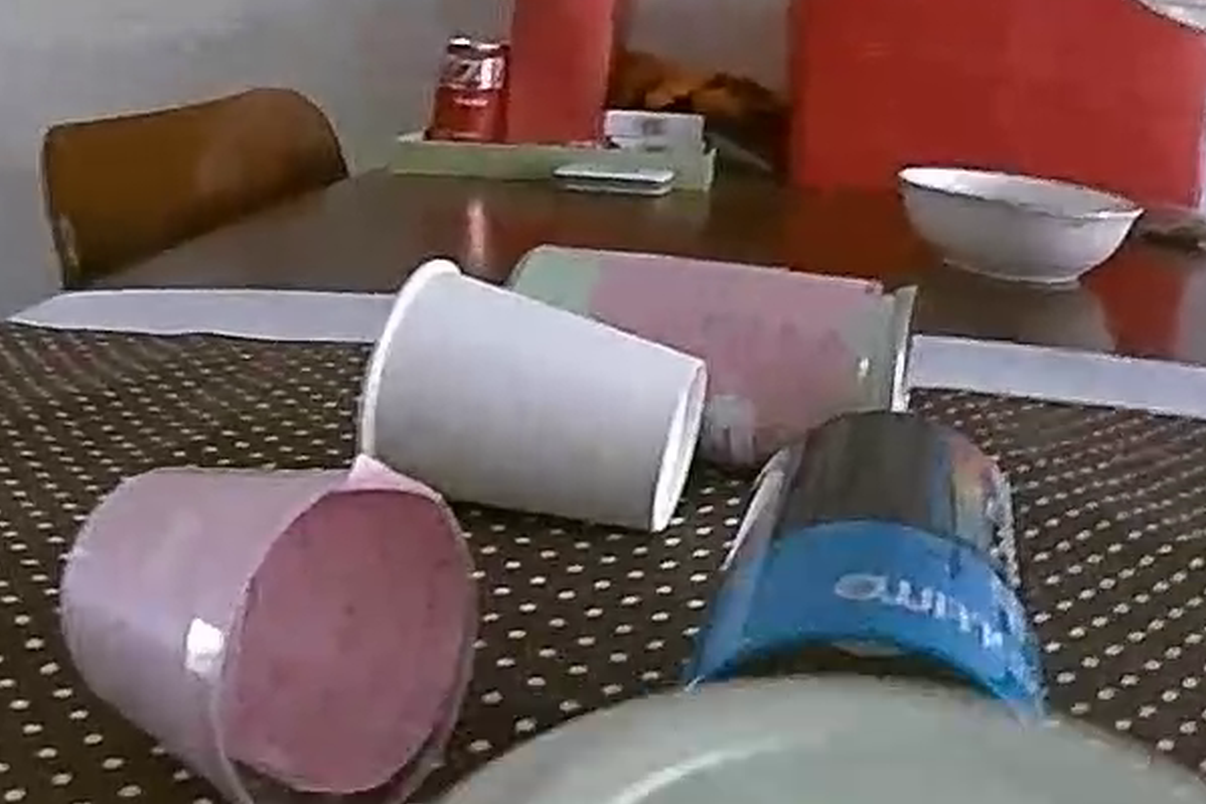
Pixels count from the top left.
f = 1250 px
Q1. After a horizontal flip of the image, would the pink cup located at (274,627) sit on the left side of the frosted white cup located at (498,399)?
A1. no

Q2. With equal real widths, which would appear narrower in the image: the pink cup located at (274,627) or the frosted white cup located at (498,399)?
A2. the frosted white cup

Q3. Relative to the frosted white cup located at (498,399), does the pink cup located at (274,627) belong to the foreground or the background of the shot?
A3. the foreground

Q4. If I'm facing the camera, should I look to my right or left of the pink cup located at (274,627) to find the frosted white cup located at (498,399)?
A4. left

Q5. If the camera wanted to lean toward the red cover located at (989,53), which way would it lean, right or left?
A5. right

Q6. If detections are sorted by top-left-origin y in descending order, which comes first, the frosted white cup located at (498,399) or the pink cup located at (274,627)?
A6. the pink cup

